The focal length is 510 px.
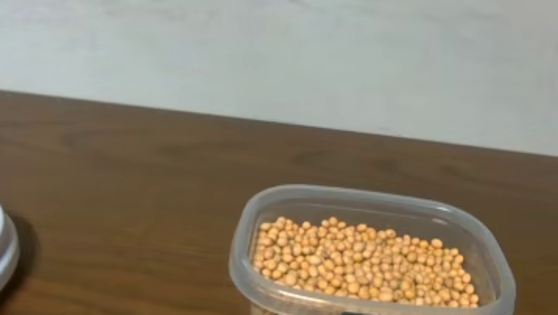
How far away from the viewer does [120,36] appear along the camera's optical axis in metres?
0.59

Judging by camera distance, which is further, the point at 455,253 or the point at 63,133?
the point at 63,133

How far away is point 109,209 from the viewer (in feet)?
1.41

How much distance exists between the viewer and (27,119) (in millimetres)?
575

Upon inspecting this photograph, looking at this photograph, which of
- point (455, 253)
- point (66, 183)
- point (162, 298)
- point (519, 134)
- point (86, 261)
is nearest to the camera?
point (455, 253)

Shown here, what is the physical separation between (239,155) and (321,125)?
140 mm

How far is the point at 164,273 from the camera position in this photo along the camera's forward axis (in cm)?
36.4

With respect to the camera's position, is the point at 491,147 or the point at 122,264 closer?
the point at 122,264

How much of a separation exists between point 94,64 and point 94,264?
317 millimetres

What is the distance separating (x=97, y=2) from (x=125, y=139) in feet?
0.51

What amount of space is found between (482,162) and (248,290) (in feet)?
1.42

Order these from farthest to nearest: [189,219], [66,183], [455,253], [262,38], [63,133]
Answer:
[262,38] → [63,133] → [66,183] → [189,219] → [455,253]

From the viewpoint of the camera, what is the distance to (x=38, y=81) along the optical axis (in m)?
0.62

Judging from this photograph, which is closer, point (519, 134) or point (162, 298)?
point (162, 298)

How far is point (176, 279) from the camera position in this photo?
0.36 meters

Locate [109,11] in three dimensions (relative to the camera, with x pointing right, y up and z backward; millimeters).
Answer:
(-185, 159, -583)

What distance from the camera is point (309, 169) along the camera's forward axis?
52.5 centimetres

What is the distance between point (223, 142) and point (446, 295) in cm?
34.2

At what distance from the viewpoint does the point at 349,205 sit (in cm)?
34.2

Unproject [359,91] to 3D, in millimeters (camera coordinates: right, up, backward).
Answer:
(98, 79, -616)

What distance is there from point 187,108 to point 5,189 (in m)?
0.24

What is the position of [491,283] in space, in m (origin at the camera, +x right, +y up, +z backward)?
(0.121, -0.071, -0.275)

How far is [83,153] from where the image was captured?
1.687ft
